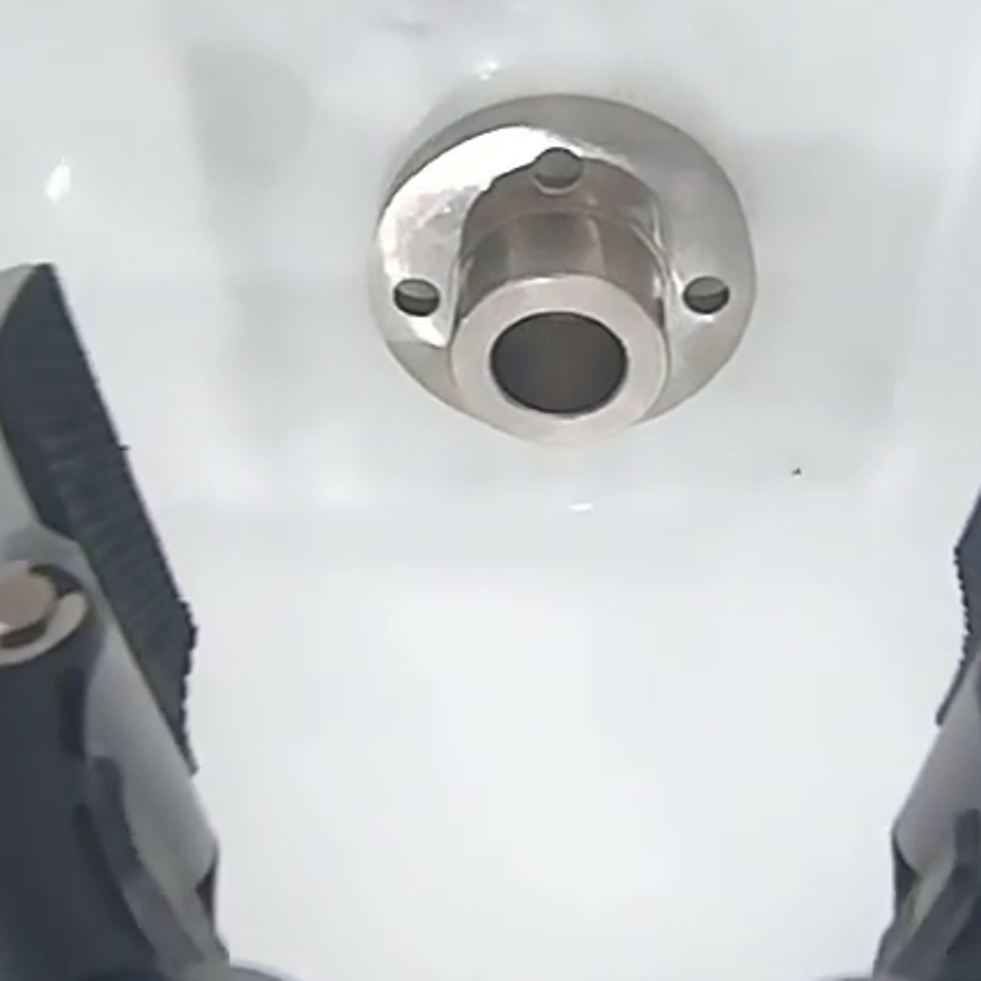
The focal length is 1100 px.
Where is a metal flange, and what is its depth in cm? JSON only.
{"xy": [561, 260], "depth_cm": 14.0}
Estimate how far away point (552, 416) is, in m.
0.16
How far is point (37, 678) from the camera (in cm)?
7.8
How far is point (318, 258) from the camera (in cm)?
16.6
